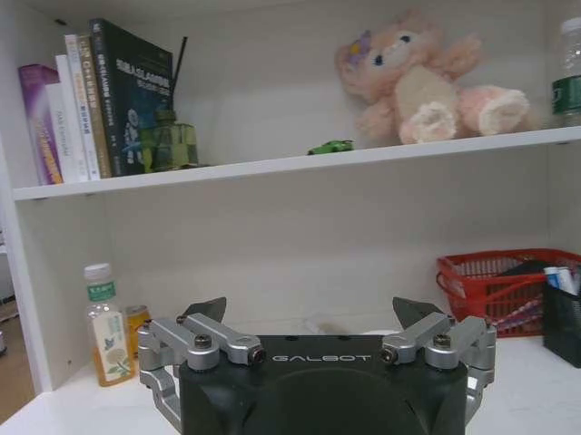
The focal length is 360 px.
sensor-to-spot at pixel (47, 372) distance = 60 centimetres
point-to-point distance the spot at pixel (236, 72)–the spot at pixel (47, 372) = 66 centimetres
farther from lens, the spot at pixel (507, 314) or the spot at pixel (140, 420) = the spot at pixel (507, 314)
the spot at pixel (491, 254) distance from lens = 75 centimetres
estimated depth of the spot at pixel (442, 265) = 70 centimetres
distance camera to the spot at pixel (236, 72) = 75 centimetres
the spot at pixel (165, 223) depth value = 80 centimetres
